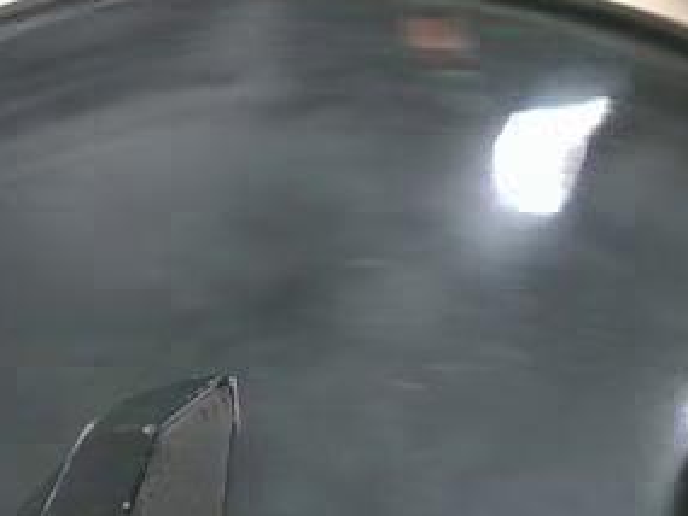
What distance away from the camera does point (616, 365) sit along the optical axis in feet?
0.380

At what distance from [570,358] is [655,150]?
0.141 ft

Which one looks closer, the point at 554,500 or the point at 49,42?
the point at 554,500

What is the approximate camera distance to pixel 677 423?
0.109 meters

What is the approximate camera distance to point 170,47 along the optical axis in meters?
0.157

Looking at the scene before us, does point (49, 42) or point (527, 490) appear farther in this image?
point (49, 42)

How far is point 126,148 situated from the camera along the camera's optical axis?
0.143 metres

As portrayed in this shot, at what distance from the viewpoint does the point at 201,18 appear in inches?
6.35

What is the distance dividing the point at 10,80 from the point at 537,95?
3.18 inches

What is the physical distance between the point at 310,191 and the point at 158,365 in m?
0.035

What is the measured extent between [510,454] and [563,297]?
2.6 cm

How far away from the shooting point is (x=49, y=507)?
7.1 cm

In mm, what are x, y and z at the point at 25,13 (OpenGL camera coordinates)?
(-51, 39, -160)

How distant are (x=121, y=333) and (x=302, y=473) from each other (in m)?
0.031

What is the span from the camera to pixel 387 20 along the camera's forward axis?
0.161 metres

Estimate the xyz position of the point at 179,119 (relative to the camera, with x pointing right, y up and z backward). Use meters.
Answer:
(-0.024, 0.021, -0.147)

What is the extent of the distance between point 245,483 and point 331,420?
1.3 centimetres

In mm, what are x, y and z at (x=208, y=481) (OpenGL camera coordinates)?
(-13, -22, -94)

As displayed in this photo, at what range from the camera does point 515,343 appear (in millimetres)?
118

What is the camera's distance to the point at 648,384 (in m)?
0.114
